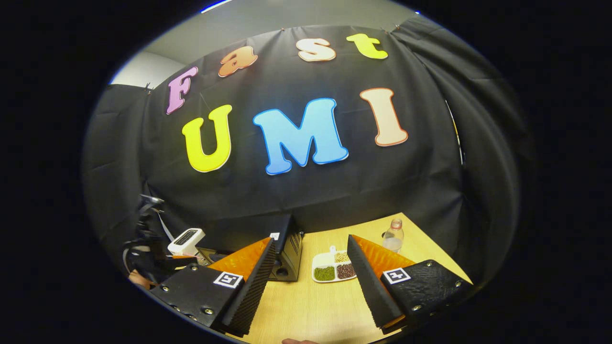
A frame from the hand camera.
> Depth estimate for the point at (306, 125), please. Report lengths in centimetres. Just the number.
58.0
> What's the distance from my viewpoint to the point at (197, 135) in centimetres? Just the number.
57.2
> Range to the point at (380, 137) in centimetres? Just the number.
57.7
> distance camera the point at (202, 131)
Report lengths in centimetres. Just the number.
57.7
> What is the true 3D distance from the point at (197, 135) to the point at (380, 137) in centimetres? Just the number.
83.7
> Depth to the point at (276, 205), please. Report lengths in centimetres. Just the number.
67.0
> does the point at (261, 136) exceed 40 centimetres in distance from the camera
yep
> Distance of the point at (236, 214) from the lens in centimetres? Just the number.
68.3
